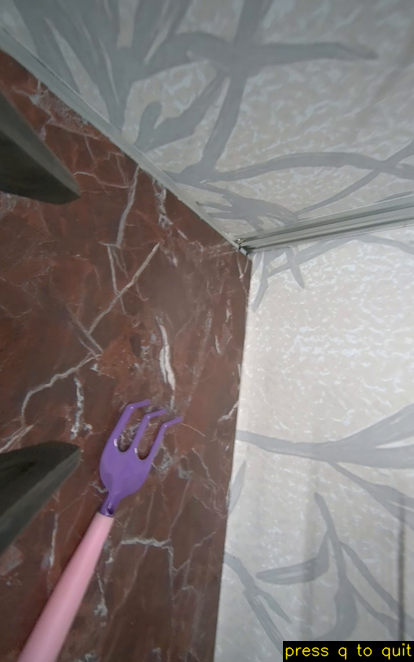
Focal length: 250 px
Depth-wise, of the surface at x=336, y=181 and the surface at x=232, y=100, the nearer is the surface at x=232, y=100.
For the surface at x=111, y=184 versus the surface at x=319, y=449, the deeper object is the surface at x=319, y=449.
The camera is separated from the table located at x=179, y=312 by 34.4 cm.
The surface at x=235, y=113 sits 28.8 cm from the camera.
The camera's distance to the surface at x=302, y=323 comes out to 46.6 cm.
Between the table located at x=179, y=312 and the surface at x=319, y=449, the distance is 30.8 cm.
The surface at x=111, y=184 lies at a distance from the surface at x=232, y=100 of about 16.1 cm.
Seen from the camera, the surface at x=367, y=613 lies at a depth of 35.6 cm.
